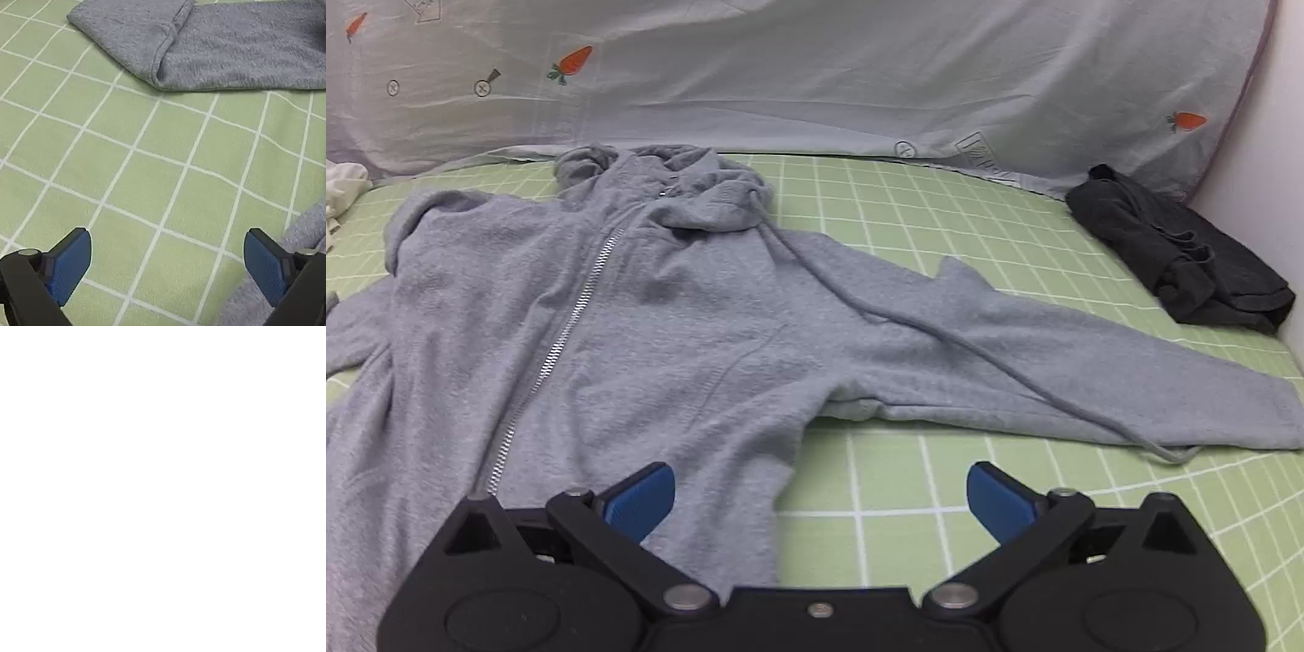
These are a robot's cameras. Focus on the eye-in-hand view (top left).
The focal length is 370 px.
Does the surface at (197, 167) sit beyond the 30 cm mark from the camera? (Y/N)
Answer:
N
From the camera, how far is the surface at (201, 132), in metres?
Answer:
It's 0.256 m away.
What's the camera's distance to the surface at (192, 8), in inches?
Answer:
13.3 in, roughly.
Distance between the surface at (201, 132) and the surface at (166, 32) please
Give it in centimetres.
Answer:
Close to 10.1 cm.
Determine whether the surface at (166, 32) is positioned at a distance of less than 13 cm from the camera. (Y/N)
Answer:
N
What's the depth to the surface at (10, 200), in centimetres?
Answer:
21.7 cm, roughly.
